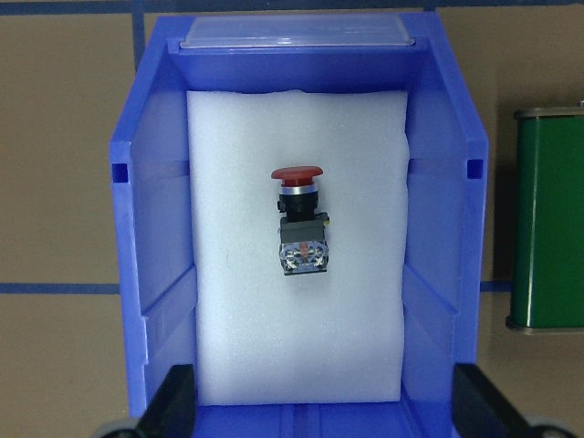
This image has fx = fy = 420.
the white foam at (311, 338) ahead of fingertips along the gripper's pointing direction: 7 in
